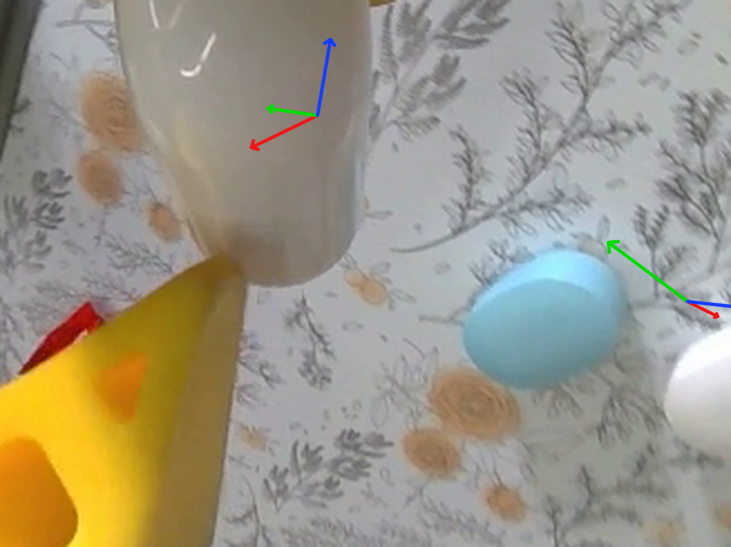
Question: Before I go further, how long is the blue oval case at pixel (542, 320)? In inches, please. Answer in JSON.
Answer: {"result_in": 2.3}

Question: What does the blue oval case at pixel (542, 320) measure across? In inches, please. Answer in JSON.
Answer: {"result_in": 1.7}

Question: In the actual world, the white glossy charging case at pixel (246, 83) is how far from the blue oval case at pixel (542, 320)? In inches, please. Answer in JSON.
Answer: {"result_in": 10.1}

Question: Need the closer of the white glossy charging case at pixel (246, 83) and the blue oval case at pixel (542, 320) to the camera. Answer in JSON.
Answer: {"result": "white glossy charging case"}

